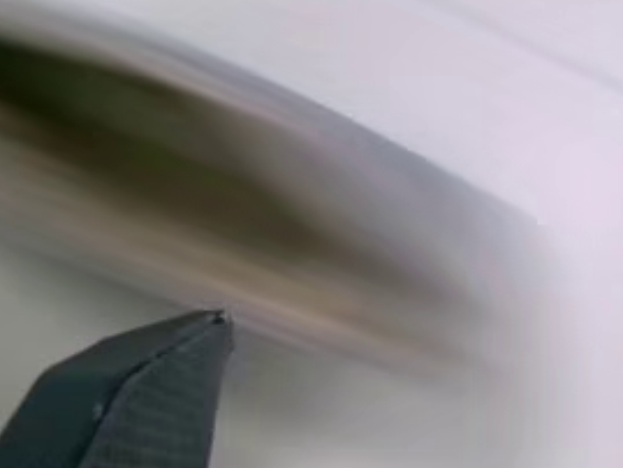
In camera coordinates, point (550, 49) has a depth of thirty-six centimetres.
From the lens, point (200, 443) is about nine centimetres away.
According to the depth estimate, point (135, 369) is eight centimetres from the camera.
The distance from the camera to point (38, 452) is seven centimetres.
